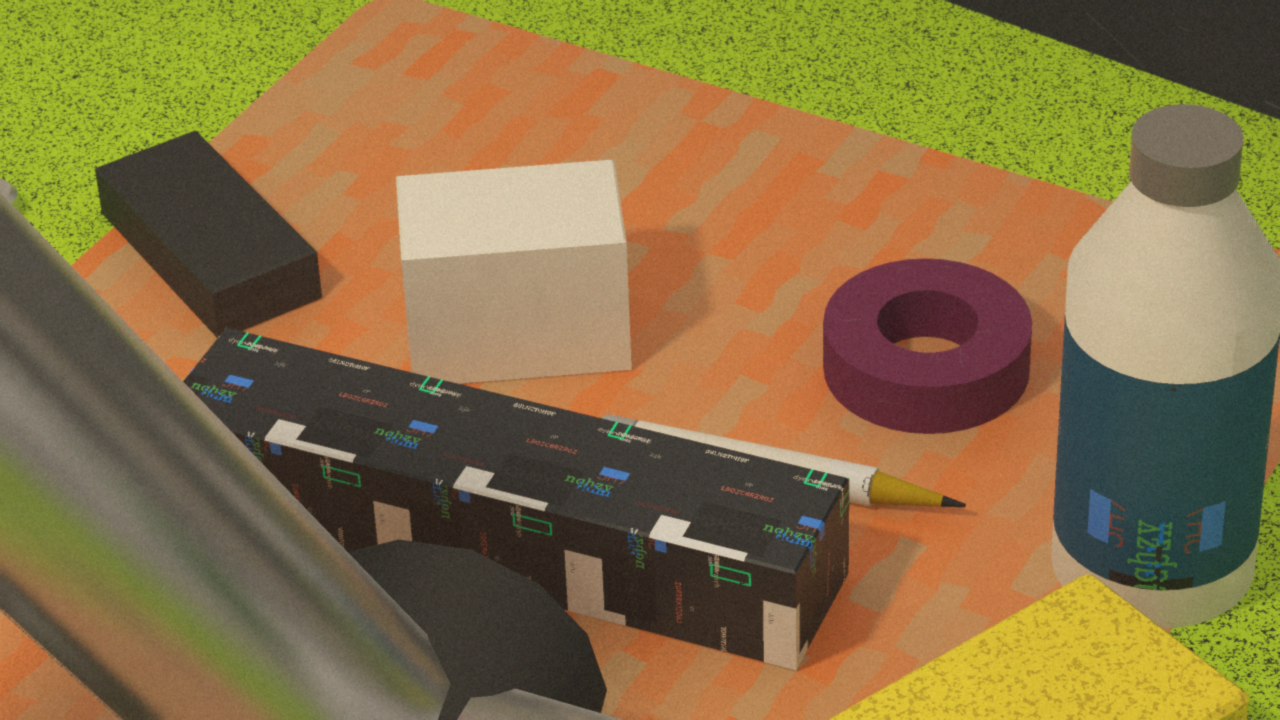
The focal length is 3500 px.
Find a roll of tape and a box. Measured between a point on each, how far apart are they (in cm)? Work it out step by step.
Roll of tape: at (926, 378), depth ~ 108.4 cm
Box: at (515, 272), depth ~ 109.2 cm
Difference in the image plane ~ 13.2 cm
Depth difference = 109.2 - 108.4 = 0.8 cm
Distance = sqrt(difference in the image plane**2 + depth difference**2) = sqrt(13.2**2 + 0.8**2) = 13.2 cm
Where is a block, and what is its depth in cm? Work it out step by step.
Pixel: (208, 234)
Edge pixels: (161, 276), (254, 190)
Size in the image = sqrt((254 - 161)**2 + (276 - 190)**2) = 127 px
True size ~ 4.3 cm
Distance = focal length * true size / size in the image = 3500 * 4.3 / 127 = 118.5 cm
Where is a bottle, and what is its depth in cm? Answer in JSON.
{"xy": [1168, 378], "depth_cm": 96.2}
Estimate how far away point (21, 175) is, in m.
1.22
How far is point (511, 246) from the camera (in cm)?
108.8
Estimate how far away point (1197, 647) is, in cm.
101.4
